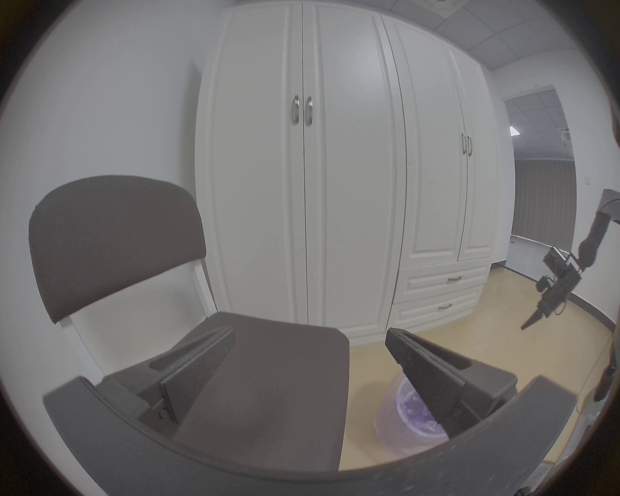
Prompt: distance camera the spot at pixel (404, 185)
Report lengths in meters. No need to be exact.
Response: 0.58 meters

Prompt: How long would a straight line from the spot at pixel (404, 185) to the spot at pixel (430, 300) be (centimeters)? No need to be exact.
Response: 61 centimeters

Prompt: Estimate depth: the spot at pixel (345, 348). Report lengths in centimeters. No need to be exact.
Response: 31 centimeters

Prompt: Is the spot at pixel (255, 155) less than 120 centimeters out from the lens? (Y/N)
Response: Y

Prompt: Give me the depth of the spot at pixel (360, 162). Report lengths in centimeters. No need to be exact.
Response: 54 centimeters

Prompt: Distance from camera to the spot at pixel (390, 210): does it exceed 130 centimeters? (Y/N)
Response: N

